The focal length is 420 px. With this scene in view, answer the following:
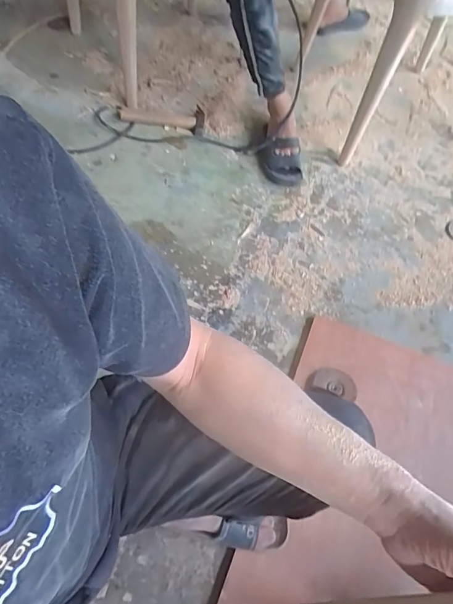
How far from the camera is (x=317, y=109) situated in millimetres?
1535

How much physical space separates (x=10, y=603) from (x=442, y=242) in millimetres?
1203

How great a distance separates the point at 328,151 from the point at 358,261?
1.411 feet

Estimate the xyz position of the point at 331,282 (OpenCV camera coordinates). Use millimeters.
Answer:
(269, -50, 1079)

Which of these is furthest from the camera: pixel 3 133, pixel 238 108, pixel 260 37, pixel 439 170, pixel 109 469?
pixel 238 108

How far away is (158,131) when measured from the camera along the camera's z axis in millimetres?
1334

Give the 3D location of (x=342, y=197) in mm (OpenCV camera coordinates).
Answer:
(348, -311, 1253)

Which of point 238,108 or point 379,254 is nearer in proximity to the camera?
point 379,254

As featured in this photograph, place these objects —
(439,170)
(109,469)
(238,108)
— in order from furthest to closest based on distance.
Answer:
(238,108) → (439,170) → (109,469)

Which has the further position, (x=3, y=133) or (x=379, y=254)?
(x=379, y=254)

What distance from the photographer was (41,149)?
0.197m

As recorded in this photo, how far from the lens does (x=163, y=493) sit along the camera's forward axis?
1.595 ft

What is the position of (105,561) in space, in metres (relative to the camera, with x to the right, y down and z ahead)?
(-0.137, 0.293, 0.472)

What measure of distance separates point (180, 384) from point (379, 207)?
1.045m

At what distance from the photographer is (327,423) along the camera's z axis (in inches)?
14.31

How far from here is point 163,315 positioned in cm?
32.1

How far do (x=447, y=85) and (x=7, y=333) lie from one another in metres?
1.820

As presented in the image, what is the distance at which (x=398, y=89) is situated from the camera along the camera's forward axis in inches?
61.67

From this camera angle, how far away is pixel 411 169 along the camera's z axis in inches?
52.21

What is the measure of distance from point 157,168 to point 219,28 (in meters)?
0.792

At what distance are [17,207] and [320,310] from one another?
2.963ft

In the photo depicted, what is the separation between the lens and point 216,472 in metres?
0.460
